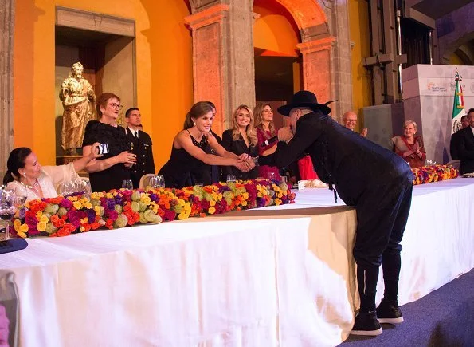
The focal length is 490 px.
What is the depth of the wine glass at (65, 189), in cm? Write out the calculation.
Endpoints: (64, 182), (64, 196)
Real size ~ 6.7 cm
Apparent size = 196 - 182 = 14 px
Depth = focal length * real size / apparent size = 490 * 6.7 / 14 = 234.5 cm
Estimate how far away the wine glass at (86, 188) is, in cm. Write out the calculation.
Endpoints: (84, 178), (88, 196)
Real size ~ 9.1 cm
Apparent size = sqrt((88 - 84)**2 + (196 - 178)**2) = 18 px
Depth = focal length * real size / apparent size = 490 * 9.1 / 18 = 247.7 cm
